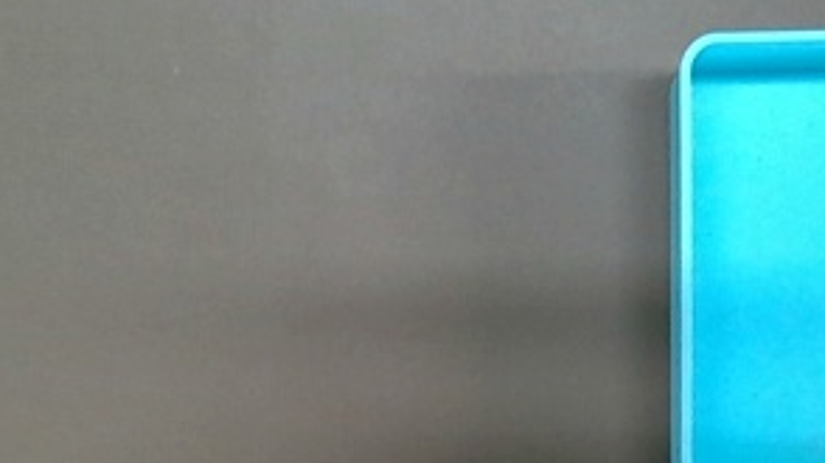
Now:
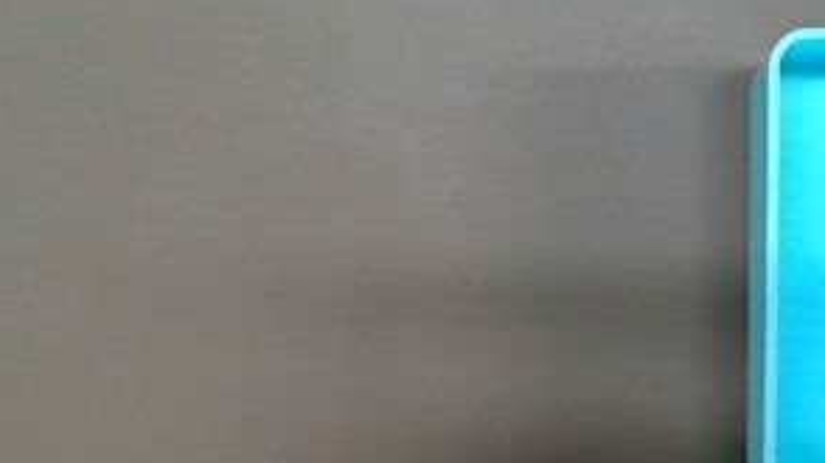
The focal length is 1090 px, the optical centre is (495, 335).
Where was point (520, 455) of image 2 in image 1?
[452, 459]
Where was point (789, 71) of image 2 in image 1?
[701, 75]
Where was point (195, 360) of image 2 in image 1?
[124, 367]
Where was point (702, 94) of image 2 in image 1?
[624, 99]
